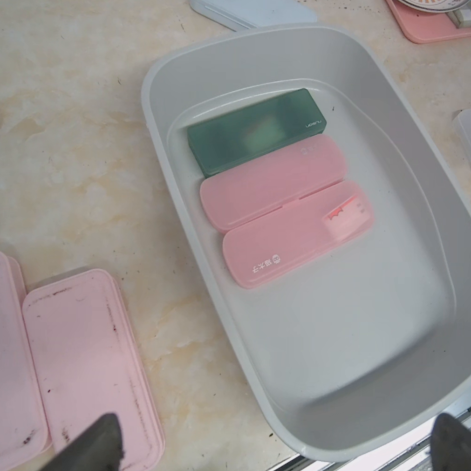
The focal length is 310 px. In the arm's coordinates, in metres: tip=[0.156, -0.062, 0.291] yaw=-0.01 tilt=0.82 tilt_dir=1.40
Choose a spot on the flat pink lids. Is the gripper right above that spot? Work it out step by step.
Flat pink lids: pixel (26, 360)
Going straight down, the gripper lands at: (222, 378)
Gap right in the image ~ -0.194 m
Gap up in the image ~ 0.018 m
Image right, in the arm's axes = (cos(yaw), sin(yaw)) = (cos(-0.01), sin(-0.01)) = (1.000, -0.010)
Image up, in the arm's axes = (-sin(yaw), cos(yaw)) = (0.010, 1.000)
Move = gap right * image right + gap up * image up = -0.194 * (1.000, -0.010) + 0.018 * (0.010, 1.000) = (-0.194, 0.020) m
New position = tip + move = (0.156, -0.062) + (-0.194, 0.020) = (-0.038, -0.042) m
Length of the move = sqrt((-0.194)**2 + 0.020**2) = 0.195 m
Lined up (within 0.02 m)? 0.195 >= 0.02, so no
